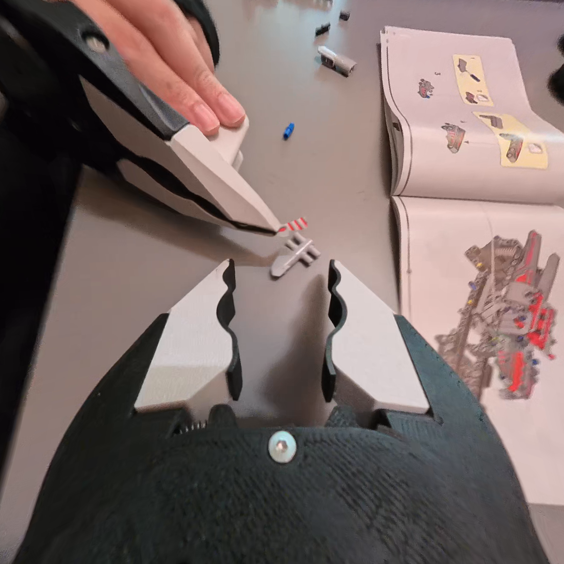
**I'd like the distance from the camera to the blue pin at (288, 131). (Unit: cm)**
19.5cm

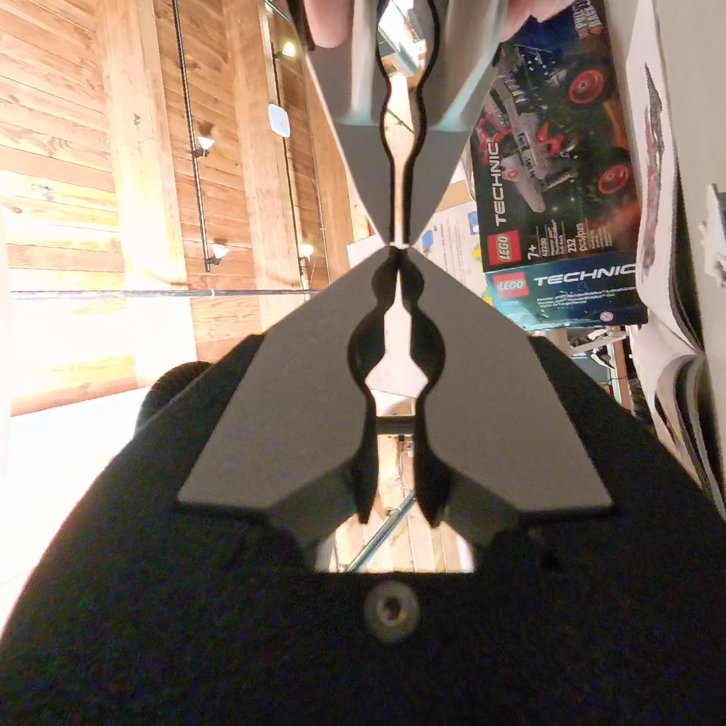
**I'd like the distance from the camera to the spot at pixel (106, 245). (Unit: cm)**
285.4cm

